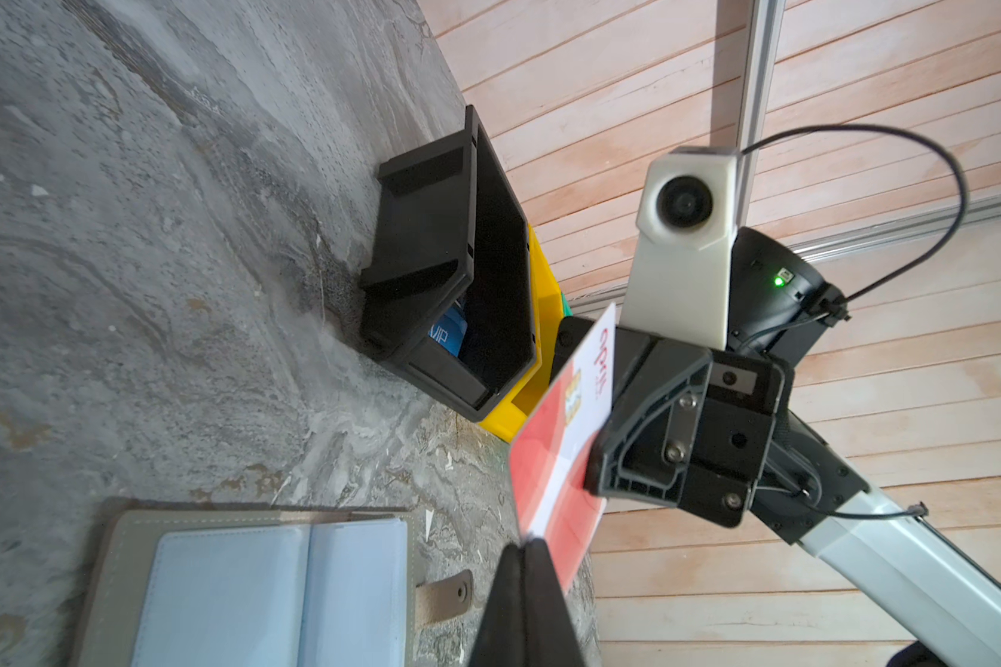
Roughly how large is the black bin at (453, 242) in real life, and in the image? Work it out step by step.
Real size ≈ 17.5 cm
Edges: (435, 141), (453, 408)
Apparent size = √((453 − 435)² + (408 − 141)²) = 268 px
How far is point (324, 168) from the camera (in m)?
0.246
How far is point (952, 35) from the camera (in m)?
0.530
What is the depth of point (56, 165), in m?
0.128
